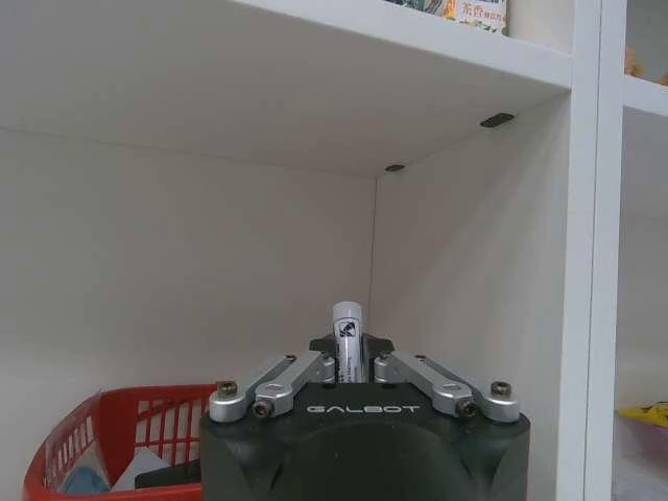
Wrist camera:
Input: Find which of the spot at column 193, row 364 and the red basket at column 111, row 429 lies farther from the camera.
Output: the spot at column 193, row 364
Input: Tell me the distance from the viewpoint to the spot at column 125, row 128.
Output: The spot at column 125, row 128 sits about 31 centimeters away.
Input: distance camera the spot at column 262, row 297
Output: It's 39 centimeters away.
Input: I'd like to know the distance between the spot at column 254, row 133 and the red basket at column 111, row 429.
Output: About 26 centimeters.
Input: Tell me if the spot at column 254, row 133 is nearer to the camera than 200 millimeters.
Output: no
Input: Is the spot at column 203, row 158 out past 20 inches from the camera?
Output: no
